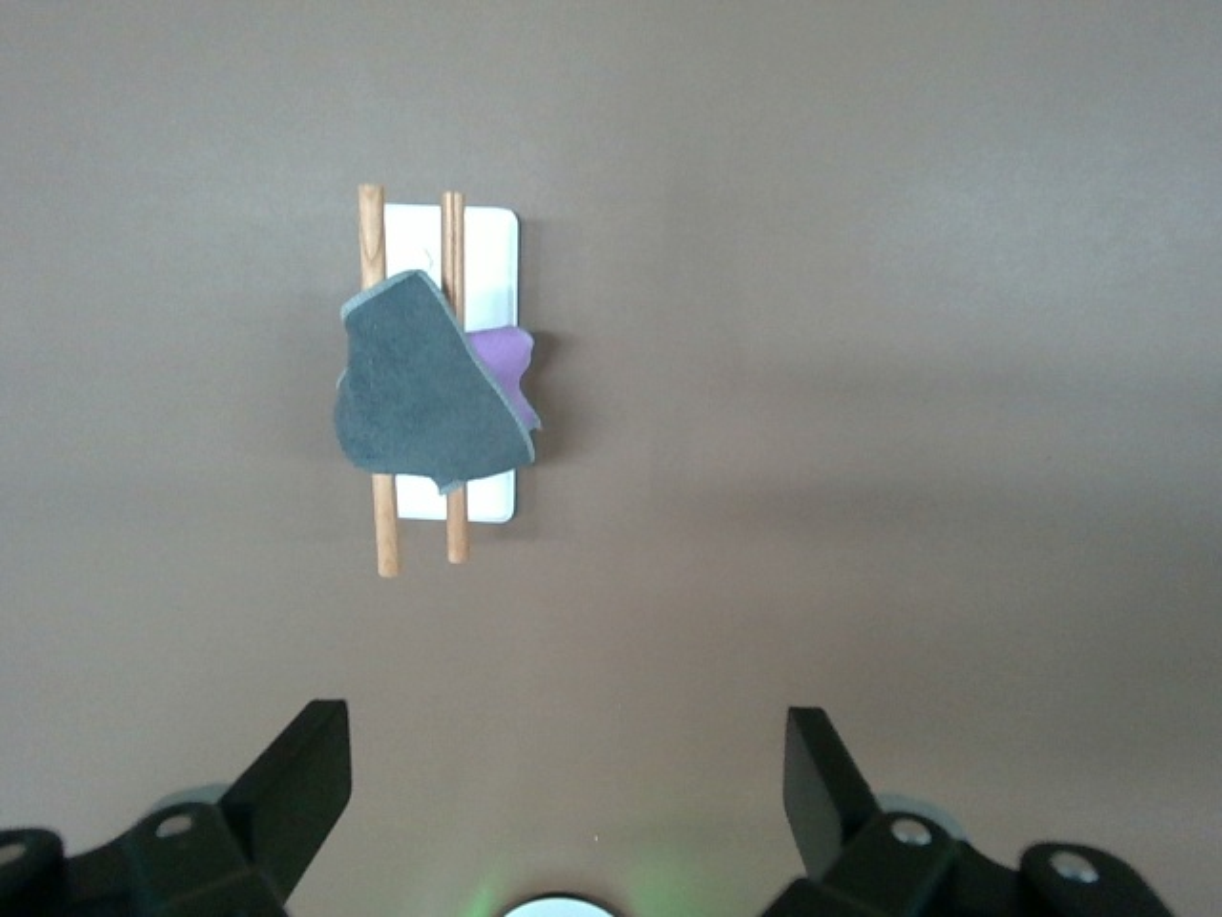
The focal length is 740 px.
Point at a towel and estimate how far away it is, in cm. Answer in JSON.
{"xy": [426, 409], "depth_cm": 44.8}
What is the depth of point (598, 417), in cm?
58.0
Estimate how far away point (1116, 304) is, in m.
0.555
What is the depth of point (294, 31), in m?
0.520
